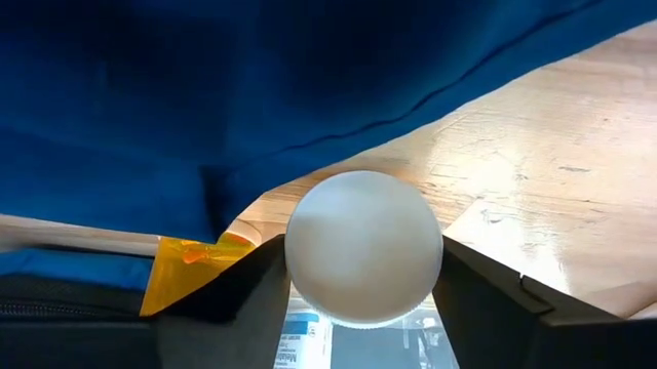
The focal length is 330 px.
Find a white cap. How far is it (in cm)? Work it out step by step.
Pixel: (363, 249)
Edge pixels: (285, 247), (442, 247)
Apparent size = 442 − 285 = 157 px
Real size ≈ 4.4 cm
Depth = focal length × real size ÷ apparent size = 330 × 4.4 ÷ 157 = 9.2 cm
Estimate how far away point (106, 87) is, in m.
0.068
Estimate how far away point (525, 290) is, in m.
0.067
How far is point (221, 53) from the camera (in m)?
0.064
